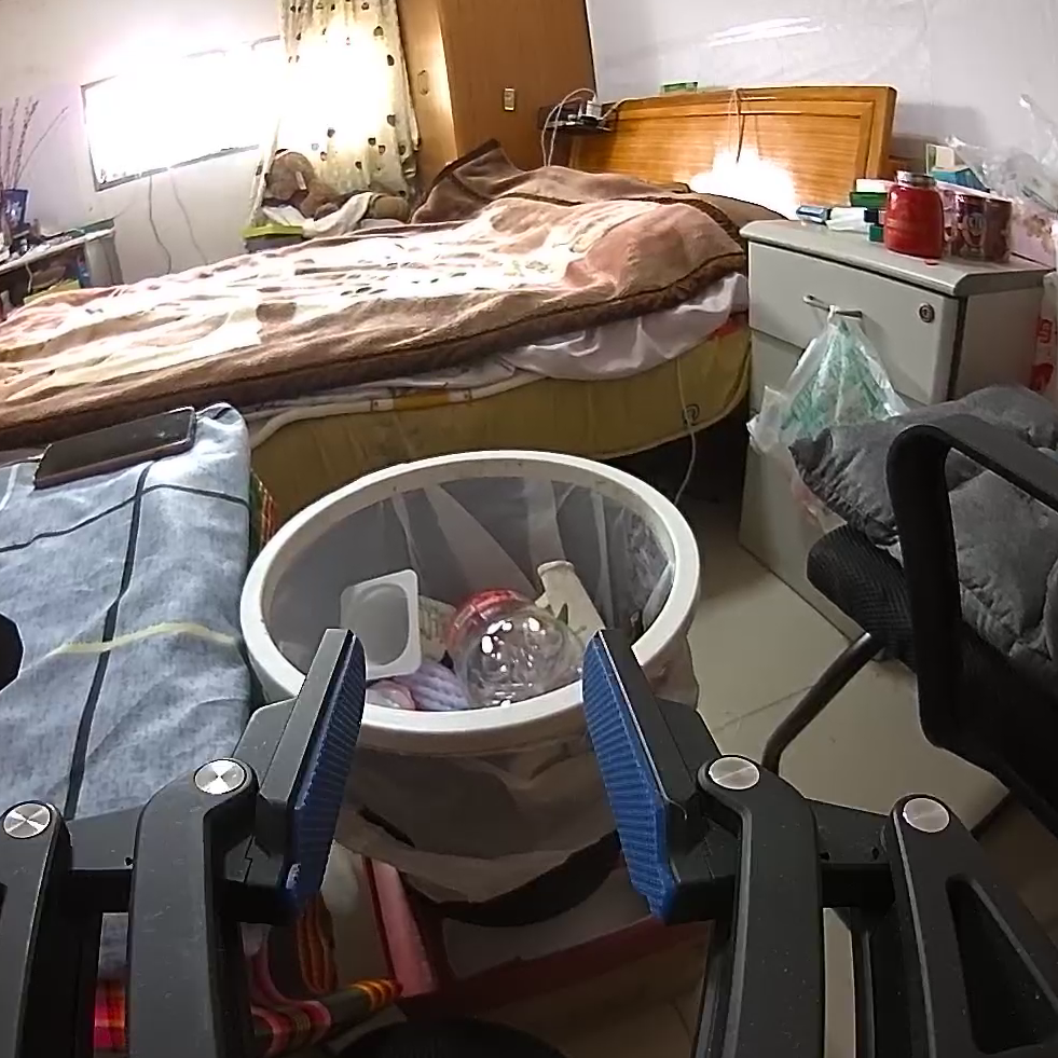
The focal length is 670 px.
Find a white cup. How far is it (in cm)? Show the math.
Pixel: (381, 623)
Opposite edges: (376, 578), (387, 679)
Size in pixels = sqrt((387 - 376)**2 + (679 - 578)**2) = 102 px
Real size ~ 6.2 cm
Distance = focal length * real size / size in pixels = 670 * 6.2 / 102 = 40.7 cm
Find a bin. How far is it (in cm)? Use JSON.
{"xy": [656, 548], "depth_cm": 36.5}
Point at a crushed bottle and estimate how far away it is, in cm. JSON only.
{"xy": [516, 650], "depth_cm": 31.0}
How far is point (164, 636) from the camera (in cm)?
30.8
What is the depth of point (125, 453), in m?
0.530
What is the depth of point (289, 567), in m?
0.378
